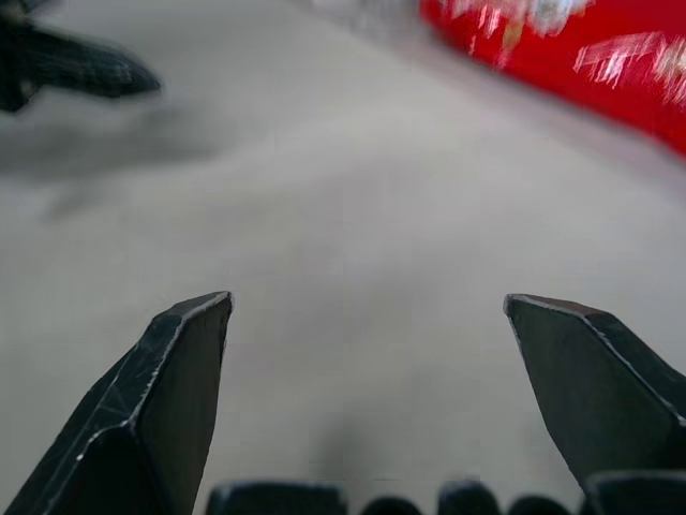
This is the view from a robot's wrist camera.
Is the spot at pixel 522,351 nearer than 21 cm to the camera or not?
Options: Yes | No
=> Yes
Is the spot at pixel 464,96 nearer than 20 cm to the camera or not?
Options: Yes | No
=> No
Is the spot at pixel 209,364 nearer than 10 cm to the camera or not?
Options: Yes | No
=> Yes
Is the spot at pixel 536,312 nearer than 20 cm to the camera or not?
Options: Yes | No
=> Yes
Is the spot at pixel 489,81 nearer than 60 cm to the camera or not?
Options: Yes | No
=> Yes
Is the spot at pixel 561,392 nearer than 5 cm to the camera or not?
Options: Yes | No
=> No
